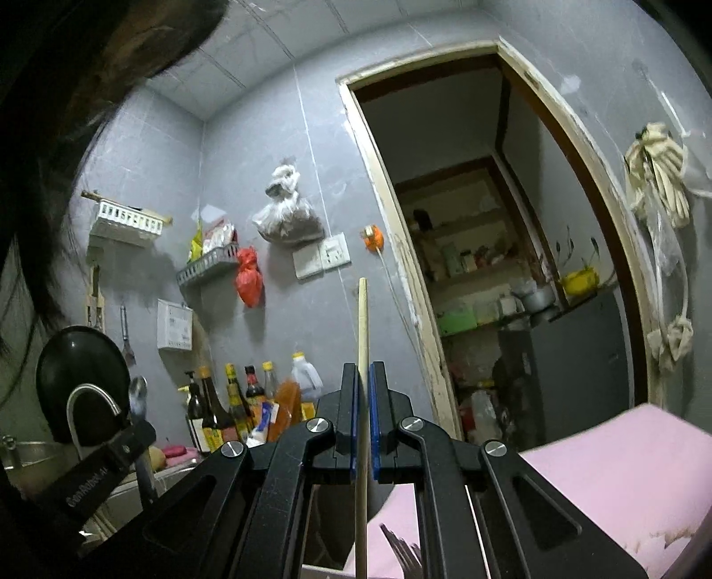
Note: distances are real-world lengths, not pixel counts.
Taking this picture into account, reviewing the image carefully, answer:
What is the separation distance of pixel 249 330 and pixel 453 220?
1705 mm

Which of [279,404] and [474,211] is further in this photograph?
[474,211]

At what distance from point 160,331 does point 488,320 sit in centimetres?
183.8

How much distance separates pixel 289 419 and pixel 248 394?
211 millimetres

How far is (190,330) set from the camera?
2.559 ft

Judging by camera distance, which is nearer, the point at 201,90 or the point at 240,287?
the point at 240,287

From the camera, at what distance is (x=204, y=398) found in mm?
681

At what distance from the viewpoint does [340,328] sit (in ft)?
2.432

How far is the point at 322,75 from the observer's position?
87.3cm

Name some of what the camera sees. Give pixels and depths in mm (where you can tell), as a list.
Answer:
- pale wooden stick (363, 356)
- doorway (490, 223): 1862 mm

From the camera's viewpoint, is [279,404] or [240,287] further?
[240,287]

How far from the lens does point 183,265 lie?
889 mm

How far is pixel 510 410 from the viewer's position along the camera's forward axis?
1348mm

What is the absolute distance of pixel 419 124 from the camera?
148.3cm

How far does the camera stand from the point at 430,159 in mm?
1857

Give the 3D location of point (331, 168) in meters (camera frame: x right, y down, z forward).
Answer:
(-0.084, -0.421, 0.798)

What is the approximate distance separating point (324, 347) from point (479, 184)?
1878 mm

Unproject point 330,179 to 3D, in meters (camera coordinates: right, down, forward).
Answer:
(-0.085, -0.379, 0.794)
